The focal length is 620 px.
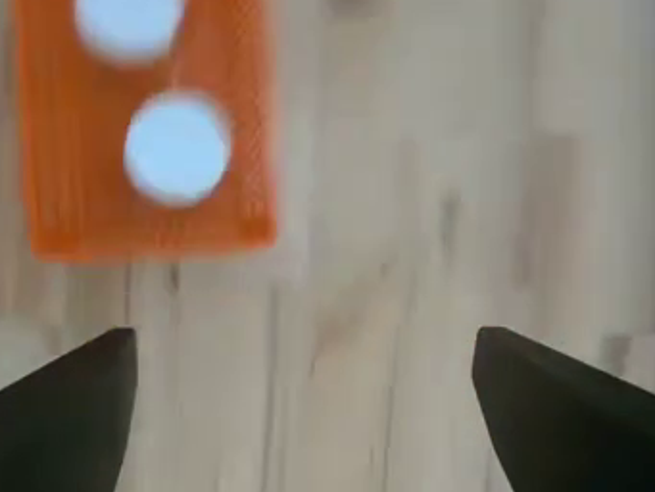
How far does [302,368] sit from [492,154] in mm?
160

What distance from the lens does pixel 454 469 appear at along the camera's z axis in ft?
1.216

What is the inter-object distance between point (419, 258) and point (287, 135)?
10.1 cm

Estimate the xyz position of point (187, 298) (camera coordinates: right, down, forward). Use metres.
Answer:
(-0.076, 0.029, 0.331)

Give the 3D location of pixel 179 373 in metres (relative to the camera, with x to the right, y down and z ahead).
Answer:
(-0.081, 0.069, 0.332)

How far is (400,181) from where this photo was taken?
0.355m

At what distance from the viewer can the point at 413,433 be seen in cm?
36.4

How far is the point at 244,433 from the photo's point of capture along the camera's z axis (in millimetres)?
342

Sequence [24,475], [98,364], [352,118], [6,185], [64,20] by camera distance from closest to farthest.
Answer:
[24,475] < [98,364] < [64,20] < [6,185] < [352,118]

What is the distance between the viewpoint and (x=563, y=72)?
37.3 centimetres

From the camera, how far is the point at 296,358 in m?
0.347

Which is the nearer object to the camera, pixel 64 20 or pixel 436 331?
pixel 64 20

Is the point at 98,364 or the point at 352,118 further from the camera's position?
the point at 352,118

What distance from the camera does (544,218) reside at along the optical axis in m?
0.375

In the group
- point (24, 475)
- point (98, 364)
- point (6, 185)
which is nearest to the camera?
point (24, 475)

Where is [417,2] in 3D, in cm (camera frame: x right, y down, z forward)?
(4.8, -13.4, 35.2)

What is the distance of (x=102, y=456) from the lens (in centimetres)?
8.6

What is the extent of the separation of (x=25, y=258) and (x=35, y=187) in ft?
0.210

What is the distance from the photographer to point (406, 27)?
351 mm

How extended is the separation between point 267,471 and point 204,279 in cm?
11.3

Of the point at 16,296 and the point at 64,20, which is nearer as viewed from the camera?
the point at 64,20

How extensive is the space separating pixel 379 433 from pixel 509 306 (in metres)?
0.104

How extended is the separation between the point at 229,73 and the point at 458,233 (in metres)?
0.157
